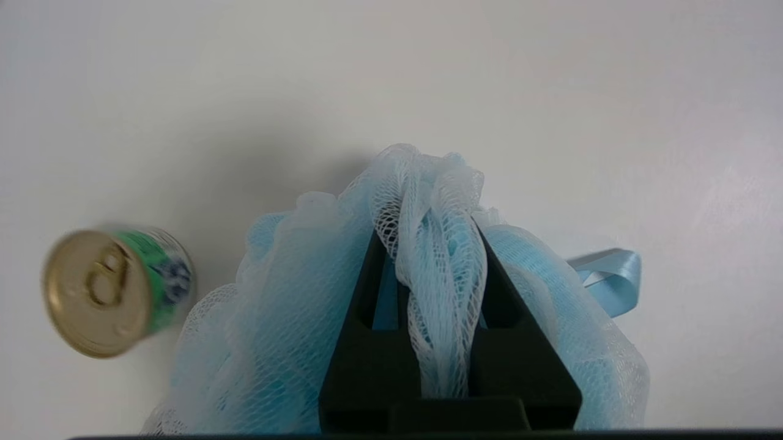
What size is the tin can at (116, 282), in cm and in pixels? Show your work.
Real size ~ 6.4 cm
Edges: (83, 229), (149, 335)
Apparent size = sqrt((149 - 83)**2 + (335 - 229)**2) = 125 px
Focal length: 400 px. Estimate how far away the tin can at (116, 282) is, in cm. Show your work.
Depth = focal length * real size / apparent size = 400 * 6.4 / 125 = 20.5 cm
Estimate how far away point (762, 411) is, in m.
0.163
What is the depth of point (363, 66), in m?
0.195
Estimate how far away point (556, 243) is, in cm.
17.8
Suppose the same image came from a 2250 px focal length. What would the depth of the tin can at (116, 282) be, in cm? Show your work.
Depth = focal length * real size / apparent size = 2250 * 6.4 / 125 = 115.2 cm
